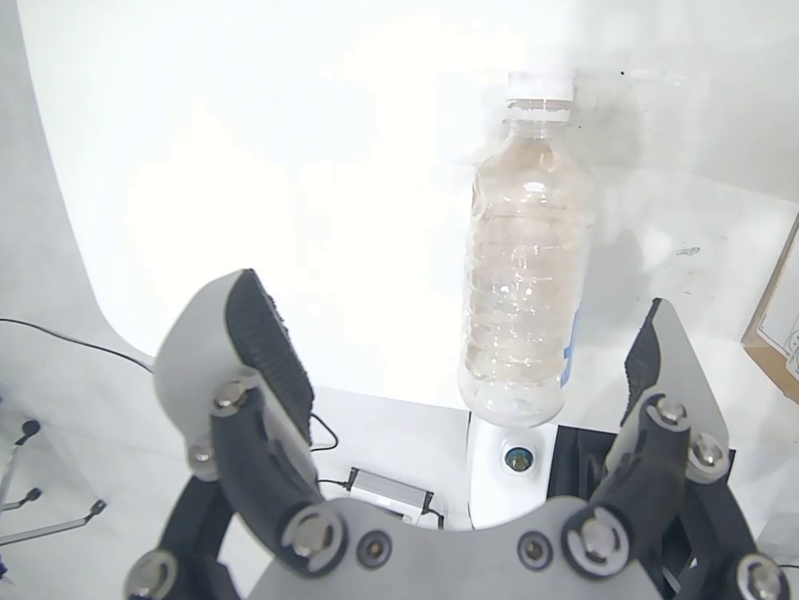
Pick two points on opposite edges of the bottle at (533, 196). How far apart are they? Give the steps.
Real size ~ 16.9 cm
Endpoints: (511, 426), (546, 73)
Size in pixels = sqrt((546 - 511)**2 + (426 - 73)**2) = 355 px
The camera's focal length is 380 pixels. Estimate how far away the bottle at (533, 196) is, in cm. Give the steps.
Distance = focal length * real size / size in pixels = 380 * 16.9 / 355 = 18.1 cm
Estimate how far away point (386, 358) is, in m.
0.281
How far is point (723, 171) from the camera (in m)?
0.199
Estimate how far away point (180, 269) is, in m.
0.273
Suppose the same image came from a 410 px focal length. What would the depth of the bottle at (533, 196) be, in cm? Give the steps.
Distance = focal length * real size / size in pixels = 410 * 16.9 / 355 = 19.5 cm
